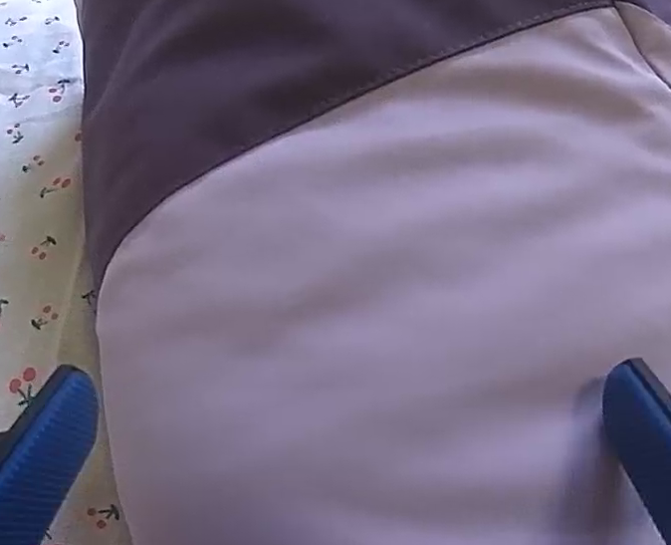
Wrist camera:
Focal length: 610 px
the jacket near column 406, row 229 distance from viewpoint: 13.4 cm
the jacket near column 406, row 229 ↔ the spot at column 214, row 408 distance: 5.7 cm
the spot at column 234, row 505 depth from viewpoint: 11.7 cm
